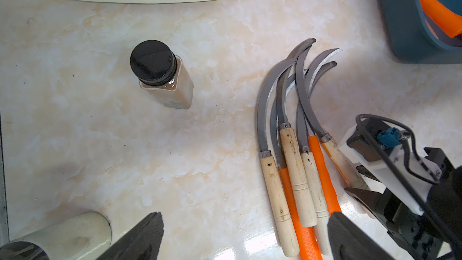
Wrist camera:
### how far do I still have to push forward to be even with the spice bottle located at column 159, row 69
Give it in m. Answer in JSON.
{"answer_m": 0.119}

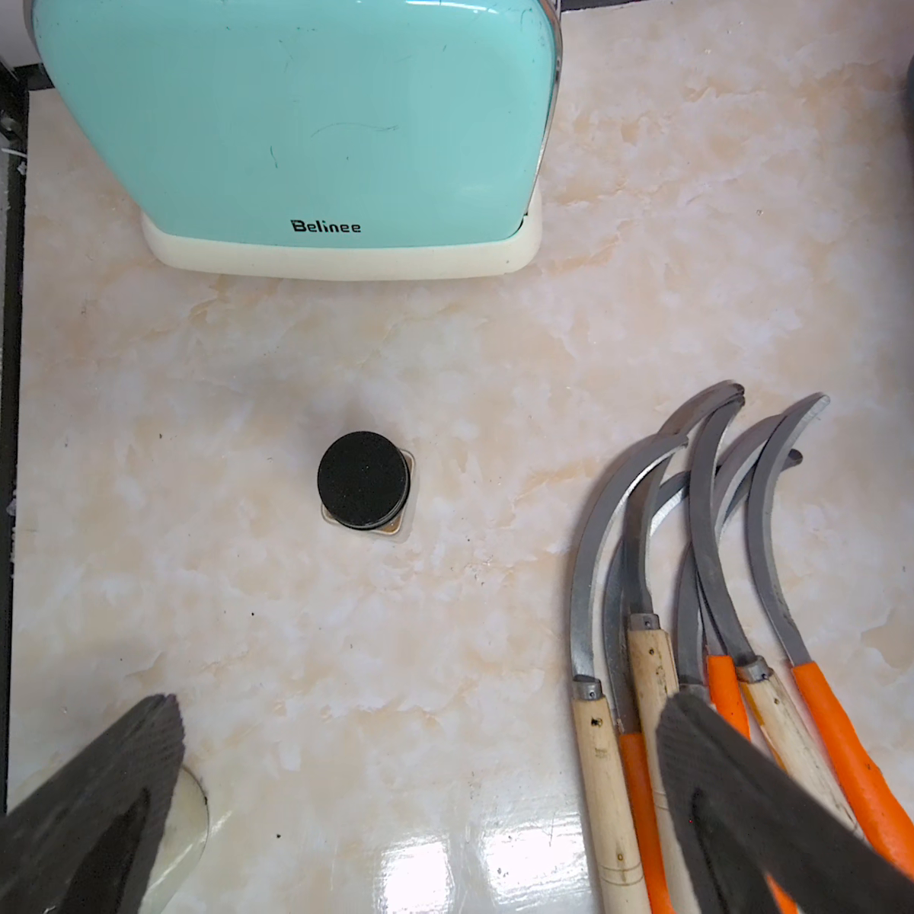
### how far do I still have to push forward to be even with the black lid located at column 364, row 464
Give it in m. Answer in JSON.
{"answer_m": 0.142}

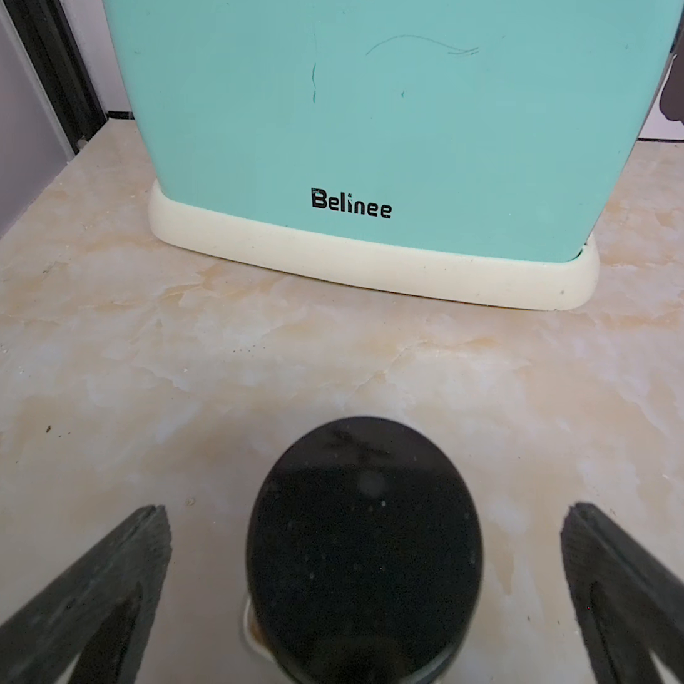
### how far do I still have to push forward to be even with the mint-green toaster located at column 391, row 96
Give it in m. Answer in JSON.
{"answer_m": 0.127}

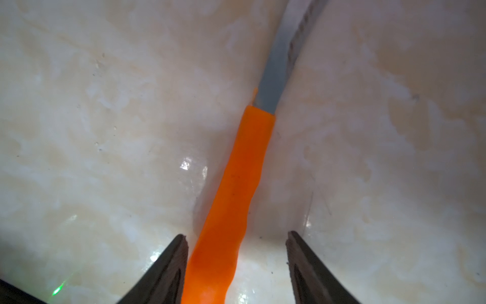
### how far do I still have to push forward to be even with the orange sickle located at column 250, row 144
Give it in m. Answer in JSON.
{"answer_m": 0.015}

